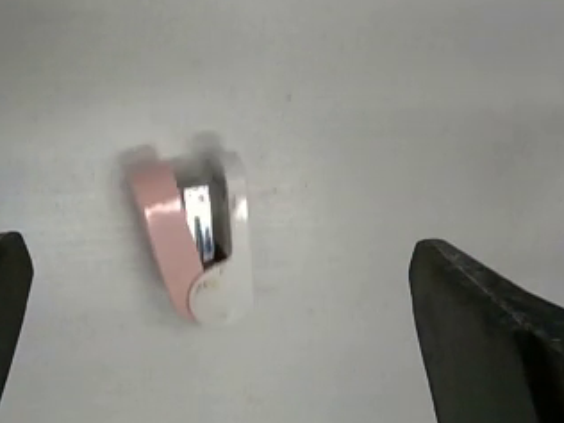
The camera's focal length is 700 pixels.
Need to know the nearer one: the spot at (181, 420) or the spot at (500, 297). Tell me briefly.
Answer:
The spot at (500, 297), by the look of it.
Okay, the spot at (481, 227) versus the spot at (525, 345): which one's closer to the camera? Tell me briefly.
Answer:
Pretty sure it's the spot at (525, 345).
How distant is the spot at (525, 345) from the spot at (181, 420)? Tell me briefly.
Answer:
Roughly 23.9 centimeters.
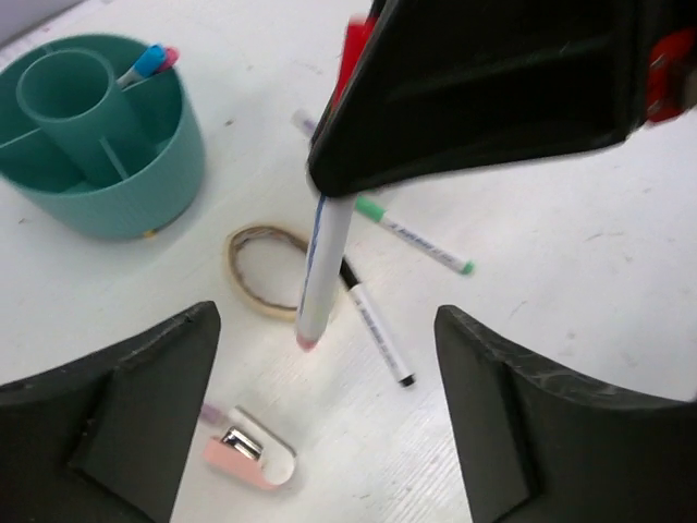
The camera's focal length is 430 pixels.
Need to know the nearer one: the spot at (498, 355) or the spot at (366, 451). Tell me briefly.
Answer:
The spot at (498, 355), by the look of it.
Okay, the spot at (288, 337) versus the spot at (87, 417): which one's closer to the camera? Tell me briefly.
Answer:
Pretty sure it's the spot at (87, 417).
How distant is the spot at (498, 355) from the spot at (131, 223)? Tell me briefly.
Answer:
Roughly 32.2 centimeters.
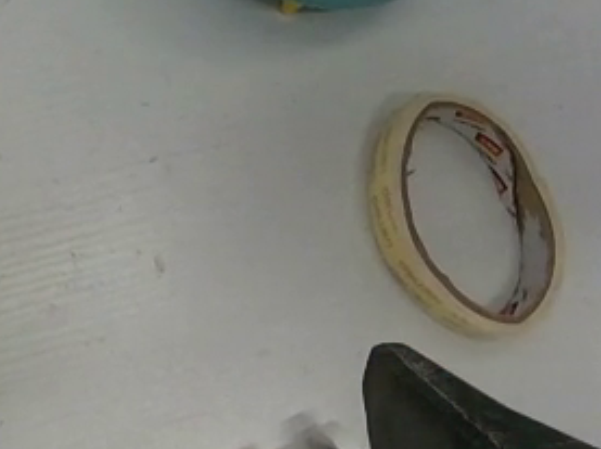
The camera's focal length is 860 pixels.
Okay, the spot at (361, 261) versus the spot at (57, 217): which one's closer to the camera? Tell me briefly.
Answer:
Pretty sure it's the spot at (57, 217).
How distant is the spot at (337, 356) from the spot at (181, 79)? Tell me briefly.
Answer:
Roughly 12.8 centimeters.
